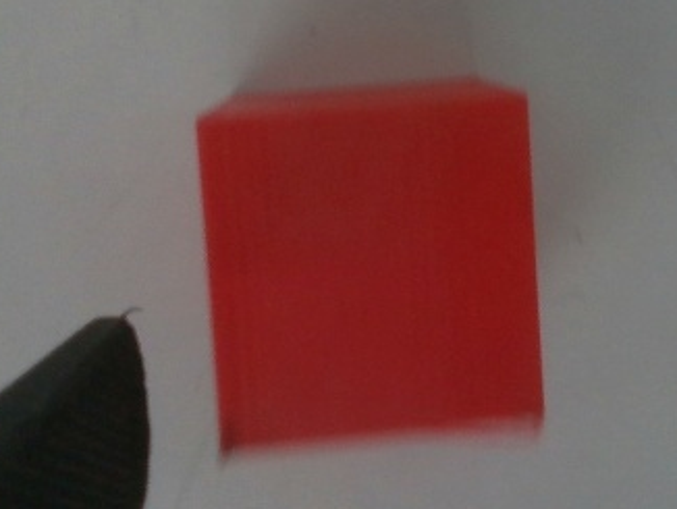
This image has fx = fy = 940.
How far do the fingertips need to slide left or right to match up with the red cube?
left by 0.9 cm
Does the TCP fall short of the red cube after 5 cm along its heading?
no
